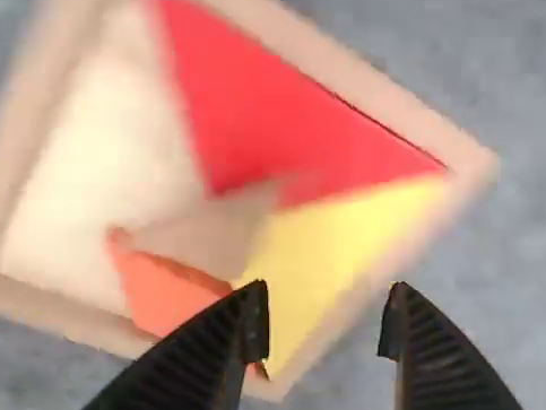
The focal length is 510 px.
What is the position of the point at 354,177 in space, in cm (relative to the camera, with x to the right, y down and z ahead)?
(2.4, -0.8, 14.6)

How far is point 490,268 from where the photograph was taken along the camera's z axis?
182mm

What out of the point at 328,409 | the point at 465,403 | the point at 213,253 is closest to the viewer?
the point at 465,403

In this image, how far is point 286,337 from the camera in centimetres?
18.2

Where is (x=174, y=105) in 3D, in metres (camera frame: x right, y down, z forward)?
(-0.026, -0.026, 0.137)

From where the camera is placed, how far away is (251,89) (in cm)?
13.0

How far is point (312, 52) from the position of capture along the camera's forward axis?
127 millimetres

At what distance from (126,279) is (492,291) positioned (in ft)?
0.434

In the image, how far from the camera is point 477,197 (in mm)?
165

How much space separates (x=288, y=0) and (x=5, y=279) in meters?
0.119

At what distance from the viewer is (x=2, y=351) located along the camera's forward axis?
18.6 centimetres

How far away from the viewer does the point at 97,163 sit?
14.7 centimetres

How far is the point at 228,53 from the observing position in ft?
0.411

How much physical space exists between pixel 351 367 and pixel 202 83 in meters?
0.133

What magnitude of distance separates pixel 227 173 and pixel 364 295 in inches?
2.64

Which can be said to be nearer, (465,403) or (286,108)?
(465,403)

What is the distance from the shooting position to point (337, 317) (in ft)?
0.588

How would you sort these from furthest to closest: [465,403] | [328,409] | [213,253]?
[328,409] > [213,253] > [465,403]

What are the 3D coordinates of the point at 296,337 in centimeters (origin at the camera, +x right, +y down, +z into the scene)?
(0.9, 4.8, 18.3)

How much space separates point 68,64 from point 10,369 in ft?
0.394

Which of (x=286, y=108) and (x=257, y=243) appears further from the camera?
(x=257, y=243)

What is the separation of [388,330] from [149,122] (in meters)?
0.083
